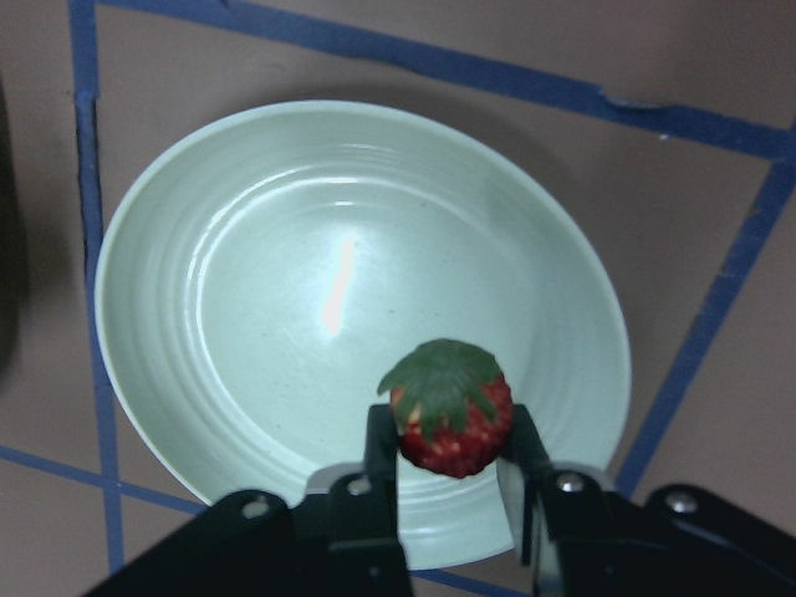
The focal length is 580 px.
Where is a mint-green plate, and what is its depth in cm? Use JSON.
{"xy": [275, 311], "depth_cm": 22.8}
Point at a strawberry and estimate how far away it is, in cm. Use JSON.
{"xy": [447, 408], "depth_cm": 12.7}
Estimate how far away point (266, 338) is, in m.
0.235
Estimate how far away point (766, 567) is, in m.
0.087
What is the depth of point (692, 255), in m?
0.199
